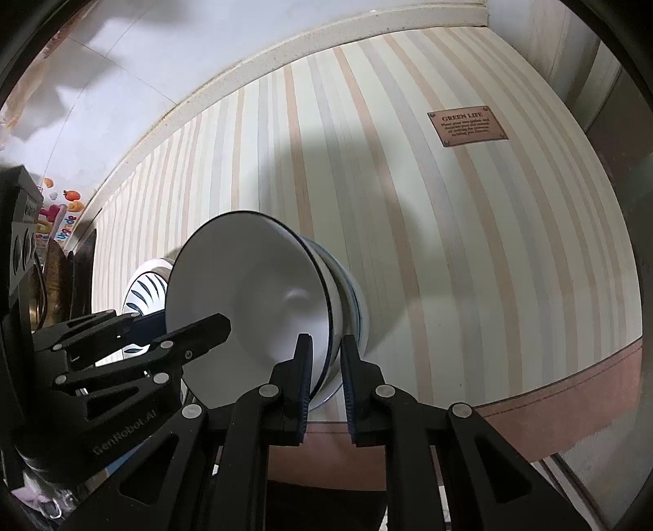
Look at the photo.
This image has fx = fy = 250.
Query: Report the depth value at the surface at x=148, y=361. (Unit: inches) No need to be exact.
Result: 4 inches
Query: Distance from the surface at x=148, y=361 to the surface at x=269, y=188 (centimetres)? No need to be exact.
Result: 23 centimetres
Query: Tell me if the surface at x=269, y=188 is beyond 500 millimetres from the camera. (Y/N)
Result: N
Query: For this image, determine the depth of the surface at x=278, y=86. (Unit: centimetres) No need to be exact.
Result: 29 centimetres
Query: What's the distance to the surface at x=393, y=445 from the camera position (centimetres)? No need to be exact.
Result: 5 centimetres
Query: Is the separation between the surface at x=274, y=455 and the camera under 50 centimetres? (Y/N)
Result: Y
